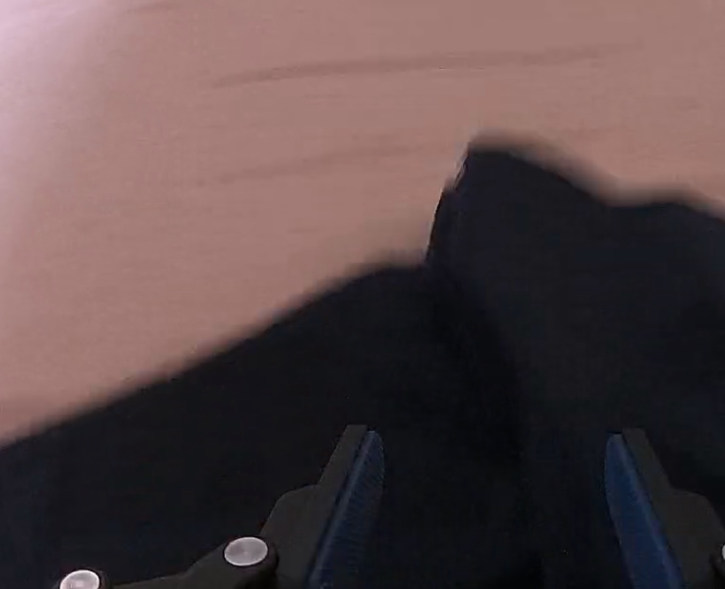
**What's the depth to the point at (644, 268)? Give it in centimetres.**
About 15.6 centimetres.

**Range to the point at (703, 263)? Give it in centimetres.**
About 15.4 centimetres.

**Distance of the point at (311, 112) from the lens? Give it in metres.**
About 0.218 metres.

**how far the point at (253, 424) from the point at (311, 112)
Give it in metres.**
About 0.128 metres.

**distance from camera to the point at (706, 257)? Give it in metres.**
About 0.156 metres.

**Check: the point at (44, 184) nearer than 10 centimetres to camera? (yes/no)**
No.

